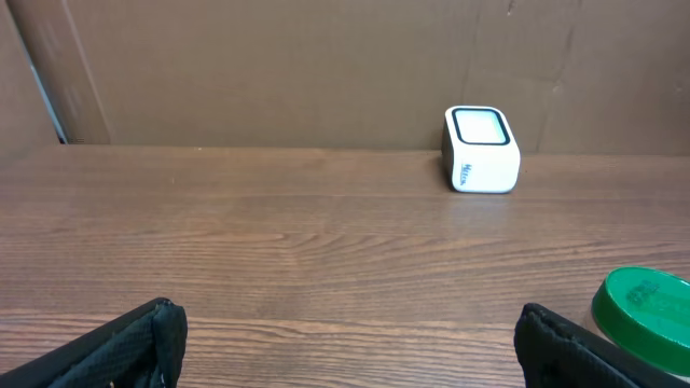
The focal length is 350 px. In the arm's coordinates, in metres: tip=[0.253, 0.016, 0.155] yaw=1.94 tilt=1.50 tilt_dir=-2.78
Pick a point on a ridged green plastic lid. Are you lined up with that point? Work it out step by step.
Ridged green plastic lid: pixel (640, 303)
Going straight down, the gripper lands: below the picture
Offset right in the picture: about 0.184 m
Offset up in the picture: about 0.085 m
Picture right, in the arm's axes = (cos(yaw), sin(yaw)) = (cos(1.94), sin(1.94)) = (-0.361, 0.933)
Picture up, in the arm's axes = (-sin(yaw), cos(yaw)) = (-0.933, -0.361)
Move = offset right * picture right + offset up * picture up = 0.184 * (-0.361, 0.933) + 0.085 * (-0.933, -0.361) = (-0.146, 0.141) m
Goal = tip + move = (0.253, 0.016) + (-0.146, 0.141) = (0.107, 0.157) m
Length of the move = sqrt((-0.146)^2 + 0.141^2) = 0.203 m
Lined up (within 0.02 m)? 0.203 >= 0.02, so no
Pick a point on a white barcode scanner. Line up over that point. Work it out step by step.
White barcode scanner: pixel (480, 151)
Going straight down, the gripper lands: below the picture
Offset right in the picture: about 0.184 m
Offset up in the picture: about 0.371 m
Picture right, in the arm's axes = (cos(yaw), sin(yaw)) = (cos(1.94), sin(1.94)) = (-0.361, 0.933)
Picture up, in the arm's axes = (-sin(yaw), cos(yaw)) = (-0.933, -0.361)
Move = offset right * picture right + offset up * picture up = 0.184 * (-0.361, 0.933) + 0.371 * (-0.933, -0.361) = (-0.413, 0.038) m
Goal = tip + move = (0.253, 0.016) + (-0.413, 0.038) = (-0.160, 0.054) m
Length of the move = sqrt((-0.413)^2 + 0.038^2) = 0.415 m
Lined up already (within 0.02 m)? 0.415 >= 0.02, so no
